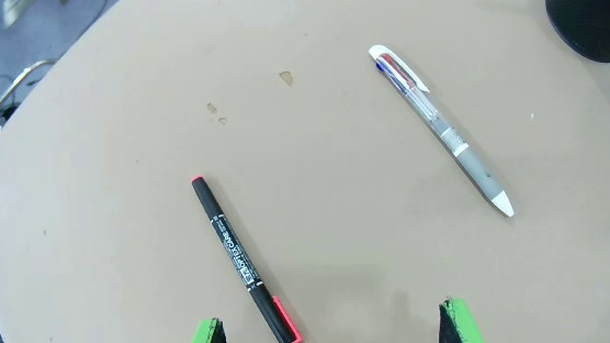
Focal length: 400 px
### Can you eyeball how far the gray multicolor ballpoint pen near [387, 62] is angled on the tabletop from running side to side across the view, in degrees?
55

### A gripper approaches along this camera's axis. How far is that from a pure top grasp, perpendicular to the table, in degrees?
16

